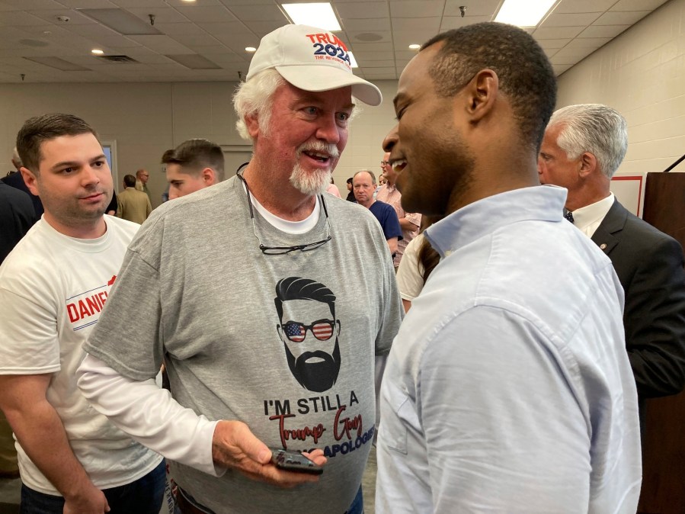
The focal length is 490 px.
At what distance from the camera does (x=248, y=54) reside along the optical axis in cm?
824

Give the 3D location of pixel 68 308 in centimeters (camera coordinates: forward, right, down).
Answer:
(135, -75, 14)

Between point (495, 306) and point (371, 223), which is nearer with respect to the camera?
point (495, 306)

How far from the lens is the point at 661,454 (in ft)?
7.73

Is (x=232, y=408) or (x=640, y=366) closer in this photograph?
(x=232, y=408)

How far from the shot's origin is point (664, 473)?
2357 millimetres

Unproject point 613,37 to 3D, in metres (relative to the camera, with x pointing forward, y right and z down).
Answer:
(6.74, 3.70, -2.99)

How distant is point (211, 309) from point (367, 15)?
19.6ft

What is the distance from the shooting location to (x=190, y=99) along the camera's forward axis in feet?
34.5

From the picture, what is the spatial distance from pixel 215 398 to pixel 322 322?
29cm

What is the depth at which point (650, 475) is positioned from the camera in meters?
2.37

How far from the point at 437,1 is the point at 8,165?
9.83m

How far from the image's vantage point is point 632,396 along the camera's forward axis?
2.53 feet

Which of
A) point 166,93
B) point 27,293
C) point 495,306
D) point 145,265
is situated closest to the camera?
point 495,306

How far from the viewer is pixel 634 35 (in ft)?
20.1

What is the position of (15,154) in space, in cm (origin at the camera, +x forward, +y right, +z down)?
(462, -306, -96)

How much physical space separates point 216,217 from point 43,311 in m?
0.56

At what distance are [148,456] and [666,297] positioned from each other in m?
1.68

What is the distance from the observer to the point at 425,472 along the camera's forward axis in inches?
26.7

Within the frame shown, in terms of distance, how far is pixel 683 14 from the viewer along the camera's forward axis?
495 centimetres

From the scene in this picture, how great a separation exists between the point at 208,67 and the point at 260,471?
9353mm

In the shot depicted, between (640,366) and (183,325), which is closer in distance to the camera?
(183,325)

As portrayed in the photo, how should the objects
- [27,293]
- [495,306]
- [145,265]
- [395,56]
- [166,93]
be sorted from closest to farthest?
[495,306] → [145,265] → [27,293] → [395,56] → [166,93]
